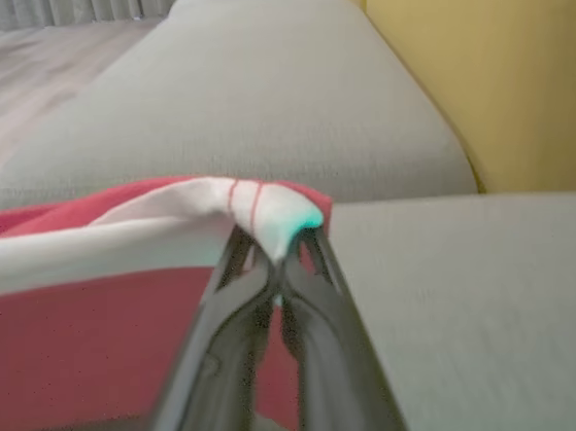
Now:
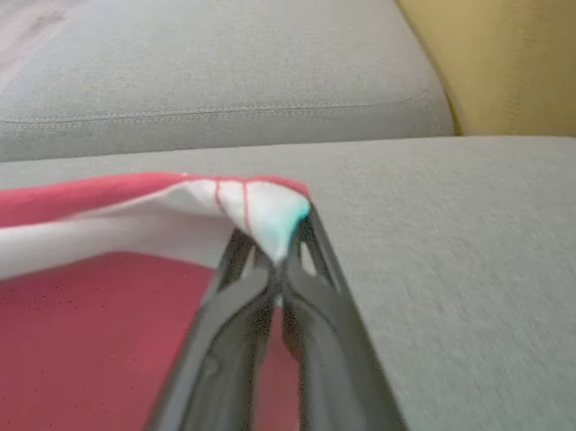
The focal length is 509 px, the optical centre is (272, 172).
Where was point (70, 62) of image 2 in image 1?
[78, 129]
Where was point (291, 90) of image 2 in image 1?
[303, 152]
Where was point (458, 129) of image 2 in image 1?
[481, 188]
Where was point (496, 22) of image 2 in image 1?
[514, 77]
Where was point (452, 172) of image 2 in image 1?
[485, 230]
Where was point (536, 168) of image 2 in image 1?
out of view
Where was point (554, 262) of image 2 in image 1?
out of view
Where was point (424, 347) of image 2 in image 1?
out of view
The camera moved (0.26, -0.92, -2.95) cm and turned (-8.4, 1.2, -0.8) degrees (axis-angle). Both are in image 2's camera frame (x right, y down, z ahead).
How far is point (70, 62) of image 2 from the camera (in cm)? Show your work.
Same point in image 1: (78, 129)
Lens distortion: small
Corrected for the turn = (78, 129) rotated by (8.4, -1.2, 0.8) degrees = (62, 49)
Shift in y = 49 - 62 = -13 px
Pixels from centre = 49 - 172 = -123 px
Depth = (focal length · move down - pixels from centre · move ahead) / shift = (509 · (-0.92) - (-123) · (-2.95)) / (-13) = (-468.28 - 362.85) / (-13) = -831.13 / (-13) = 63.9 cm
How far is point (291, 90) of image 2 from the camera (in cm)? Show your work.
Same point in image 1: (303, 152)
Lens distortion: small
Corrected for the turn = (303, 152) rotated by (8.4, -1.2, 0.8) degrees = (294, 77)
Shift in y = 77 - 90 = -13 px
Pixels from centre = 77 - 172 = -95 px
Depth = (focal length · move down - pixels from centre · move ahead) / shift = (509 · (-0.92) - (-95) · (-2.95)) / (-13) = (-468.28 - 280.25) / (-13) = -748.53 / (-13) = 57.6 cm
